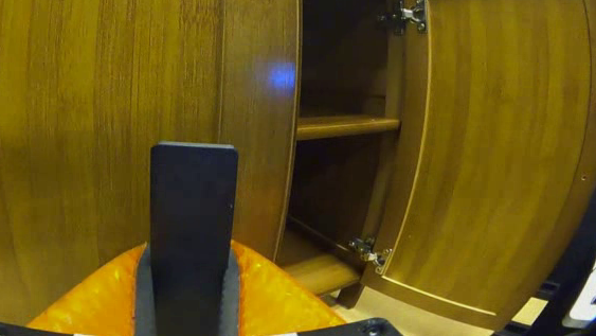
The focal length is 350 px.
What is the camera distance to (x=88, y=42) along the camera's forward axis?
4.96 inches

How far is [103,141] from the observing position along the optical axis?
0.145 m

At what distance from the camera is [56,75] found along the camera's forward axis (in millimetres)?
126

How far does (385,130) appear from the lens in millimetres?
437

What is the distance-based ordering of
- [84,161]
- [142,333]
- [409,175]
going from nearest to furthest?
[142,333] < [84,161] < [409,175]

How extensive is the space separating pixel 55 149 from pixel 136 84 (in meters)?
0.059

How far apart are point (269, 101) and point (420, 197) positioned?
0.354m

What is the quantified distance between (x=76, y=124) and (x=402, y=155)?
0.394 metres

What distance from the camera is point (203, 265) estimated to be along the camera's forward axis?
11.2cm

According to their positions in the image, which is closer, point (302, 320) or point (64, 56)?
point (302, 320)

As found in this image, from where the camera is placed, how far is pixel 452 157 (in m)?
0.395

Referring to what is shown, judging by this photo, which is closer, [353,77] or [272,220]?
[272,220]

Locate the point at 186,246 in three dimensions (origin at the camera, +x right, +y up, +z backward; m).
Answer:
(-0.036, -0.032, -0.110)

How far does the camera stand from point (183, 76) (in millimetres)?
145

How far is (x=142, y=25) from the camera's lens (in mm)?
132

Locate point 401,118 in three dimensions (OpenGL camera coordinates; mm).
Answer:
(142, 66, -439)

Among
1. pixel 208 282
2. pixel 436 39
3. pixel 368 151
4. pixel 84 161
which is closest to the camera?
pixel 208 282

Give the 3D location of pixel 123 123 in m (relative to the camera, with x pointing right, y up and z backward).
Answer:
(-0.083, 0.023, -0.145)

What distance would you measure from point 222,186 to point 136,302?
50 millimetres

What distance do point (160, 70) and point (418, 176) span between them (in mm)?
374

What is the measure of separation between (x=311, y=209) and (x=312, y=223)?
32mm

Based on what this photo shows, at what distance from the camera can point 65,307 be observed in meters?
0.076

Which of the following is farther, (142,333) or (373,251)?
(373,251)
